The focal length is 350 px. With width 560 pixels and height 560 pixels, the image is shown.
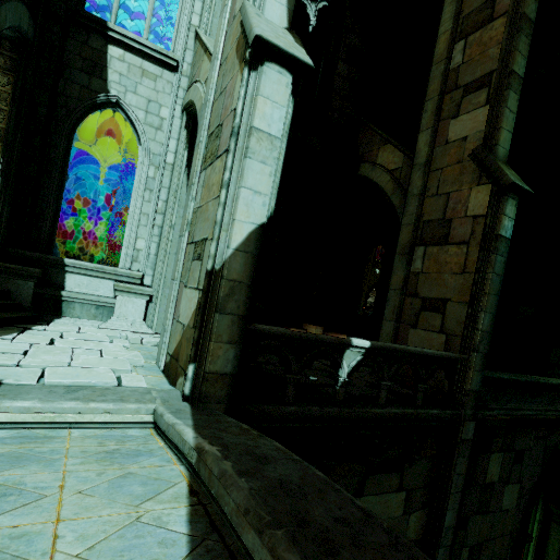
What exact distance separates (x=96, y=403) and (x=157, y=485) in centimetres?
193

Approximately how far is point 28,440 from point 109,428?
0.89 m

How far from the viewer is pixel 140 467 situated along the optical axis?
297 cm

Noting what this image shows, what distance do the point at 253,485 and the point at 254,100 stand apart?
468 cm

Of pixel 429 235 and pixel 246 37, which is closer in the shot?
pixel 246 37

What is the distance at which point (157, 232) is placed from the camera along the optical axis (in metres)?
10.0

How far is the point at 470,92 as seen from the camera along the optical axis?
8.87 m

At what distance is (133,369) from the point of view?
599 cm

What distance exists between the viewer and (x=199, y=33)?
31.1 feet

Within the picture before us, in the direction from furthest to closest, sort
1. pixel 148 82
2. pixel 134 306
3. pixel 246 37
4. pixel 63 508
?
1. pixel 148 82
2. pixel 134 306
3. pixel 246 37
4. pixel 63 508

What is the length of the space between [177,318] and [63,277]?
464cm

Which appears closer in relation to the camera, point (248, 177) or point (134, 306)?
point (248, 177)

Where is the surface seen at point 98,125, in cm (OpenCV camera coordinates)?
(-842, -708, 1662)

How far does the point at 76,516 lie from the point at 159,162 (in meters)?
9.63

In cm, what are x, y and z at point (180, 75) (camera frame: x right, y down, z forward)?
(-280, -567, 1016)

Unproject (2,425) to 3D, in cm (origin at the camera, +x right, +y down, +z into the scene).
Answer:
(-306, 161, 371)

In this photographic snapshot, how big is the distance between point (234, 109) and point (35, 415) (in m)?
4.77

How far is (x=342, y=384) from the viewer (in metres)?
6.03

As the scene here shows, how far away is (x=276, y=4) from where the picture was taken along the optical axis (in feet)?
17.8

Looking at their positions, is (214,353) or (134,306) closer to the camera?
(214,353)

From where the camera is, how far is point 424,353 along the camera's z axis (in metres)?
6.82

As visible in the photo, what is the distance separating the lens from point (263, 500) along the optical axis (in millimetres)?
1980

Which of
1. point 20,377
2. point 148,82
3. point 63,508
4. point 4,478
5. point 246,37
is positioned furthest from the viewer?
point 148,82
